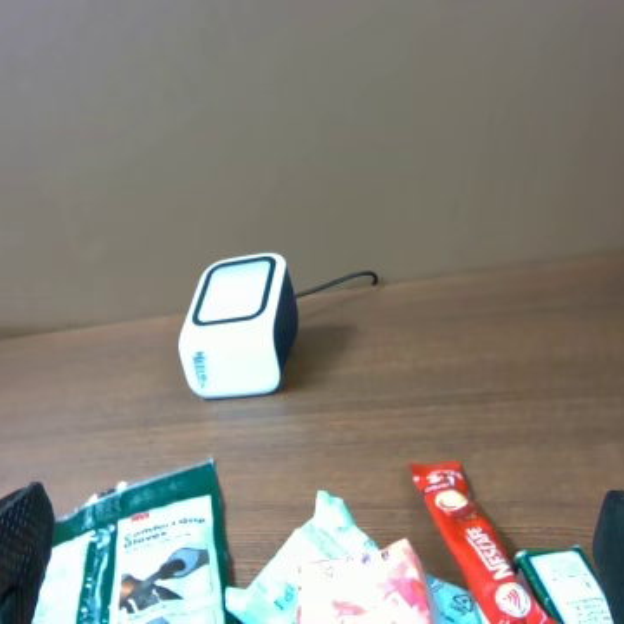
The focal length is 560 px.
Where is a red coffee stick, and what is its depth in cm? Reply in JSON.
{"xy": [481, 560], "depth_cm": 25.7}
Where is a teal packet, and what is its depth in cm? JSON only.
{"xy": [139, 564], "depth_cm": 32.6}
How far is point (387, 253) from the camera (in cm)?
62.4
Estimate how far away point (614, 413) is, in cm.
36.3
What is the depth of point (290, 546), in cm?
27.8
